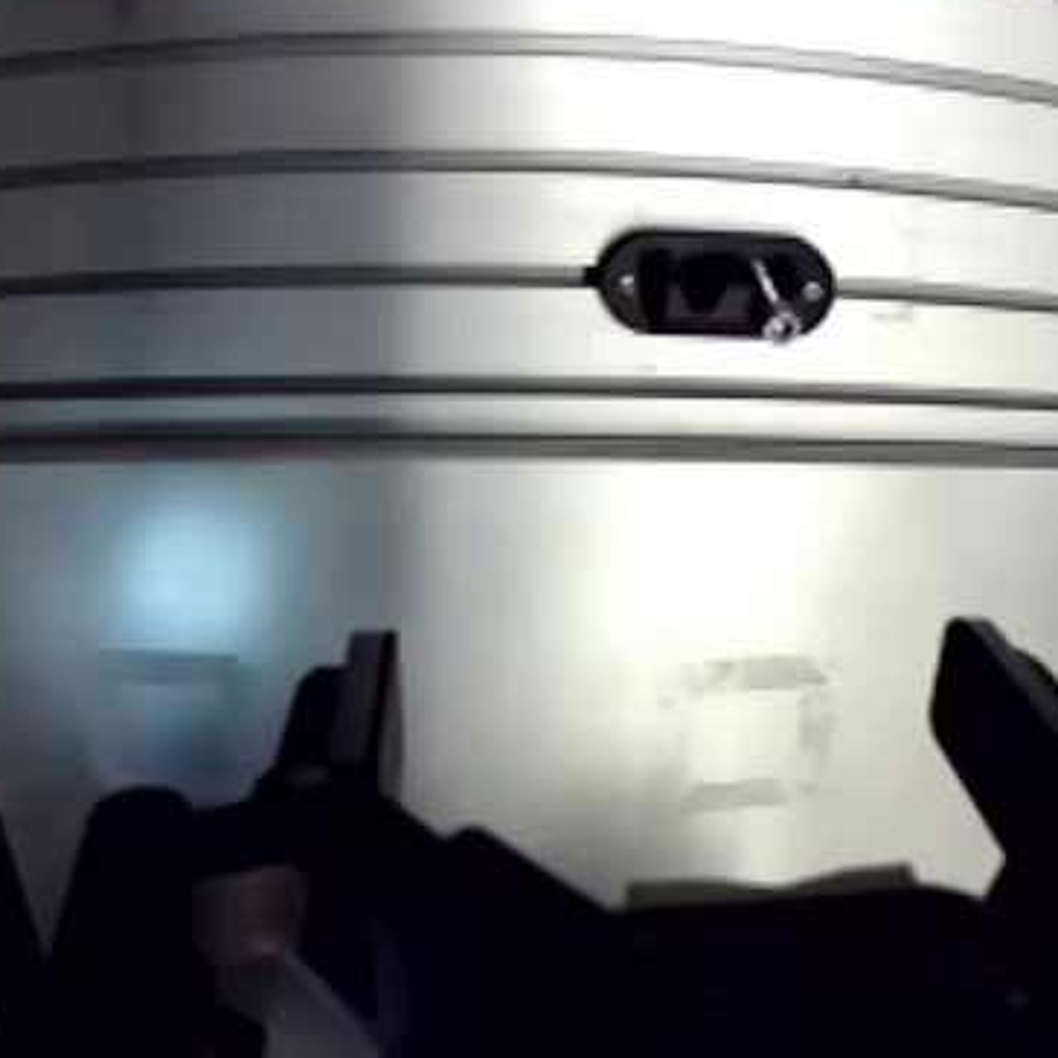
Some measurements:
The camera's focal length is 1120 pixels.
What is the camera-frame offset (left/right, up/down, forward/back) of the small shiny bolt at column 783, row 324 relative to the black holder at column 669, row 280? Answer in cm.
right 5.0; down 1.7; forward 0.4

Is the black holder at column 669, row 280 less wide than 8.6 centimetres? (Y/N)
Y

